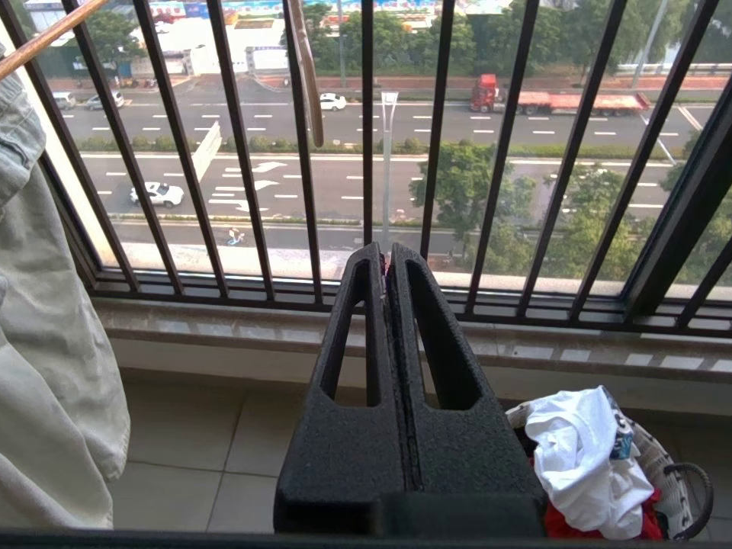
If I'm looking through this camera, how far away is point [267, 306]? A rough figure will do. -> 132 cm
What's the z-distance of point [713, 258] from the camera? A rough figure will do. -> 120 cm
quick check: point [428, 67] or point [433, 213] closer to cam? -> Point [428, 67]
